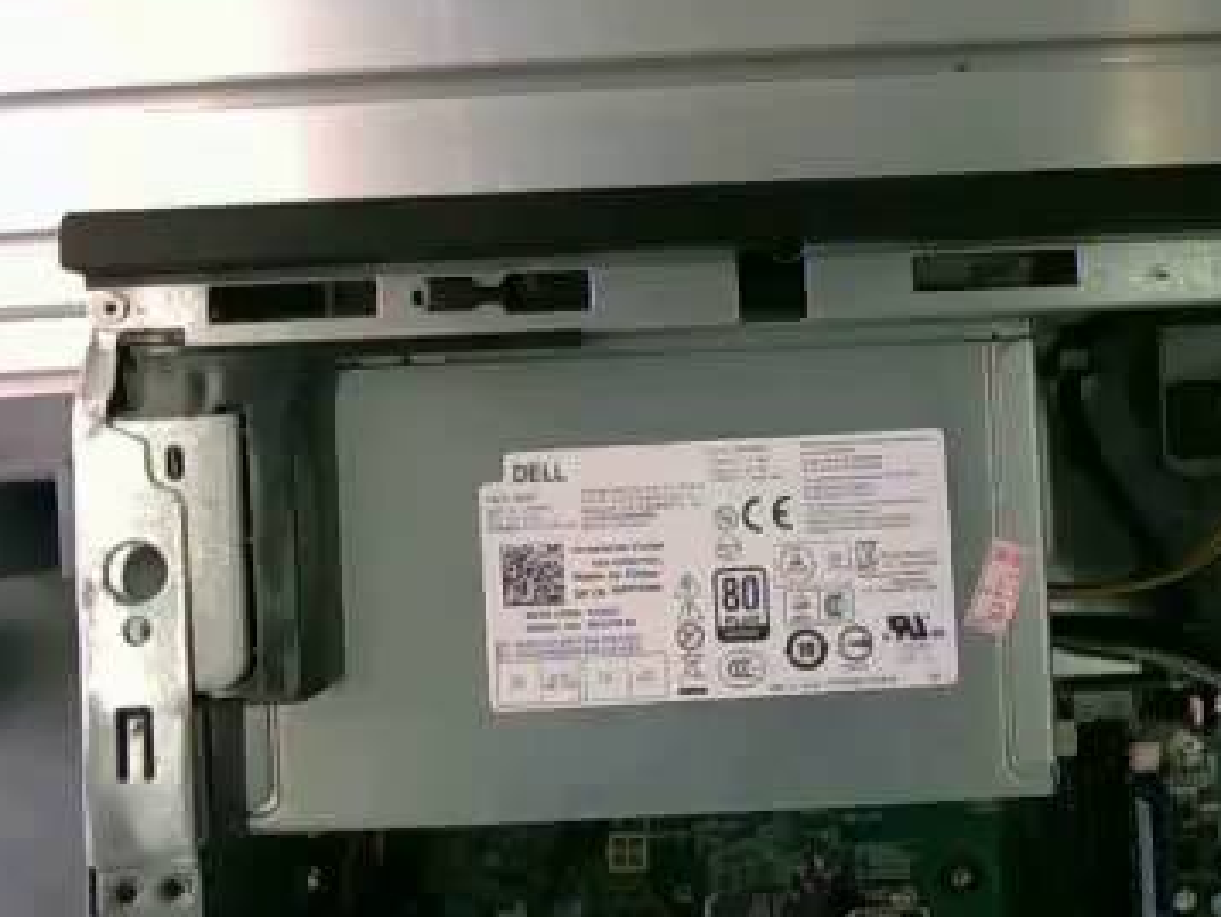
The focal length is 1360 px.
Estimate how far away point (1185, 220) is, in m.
0.215
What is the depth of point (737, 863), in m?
0.360
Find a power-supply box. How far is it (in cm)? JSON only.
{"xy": [658, 573], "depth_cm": 22.2}
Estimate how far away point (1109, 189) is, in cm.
21.4
